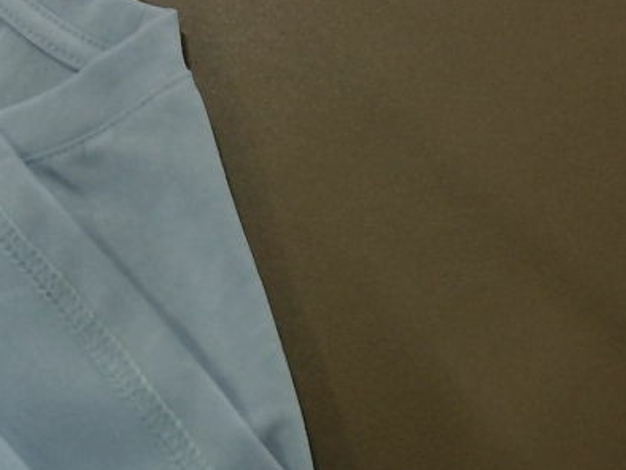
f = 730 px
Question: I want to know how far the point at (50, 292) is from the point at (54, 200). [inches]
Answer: About 1.0 inches

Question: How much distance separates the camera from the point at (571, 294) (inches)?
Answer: About 6.9 inches

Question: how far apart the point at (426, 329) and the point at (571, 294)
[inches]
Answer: About 1.3 inches

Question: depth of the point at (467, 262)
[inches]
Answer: About 7.1 inches

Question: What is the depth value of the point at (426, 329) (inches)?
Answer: About 6.9 inches

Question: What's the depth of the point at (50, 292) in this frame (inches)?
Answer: About 7.2 inches

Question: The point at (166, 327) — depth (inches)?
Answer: About 7.0 inches

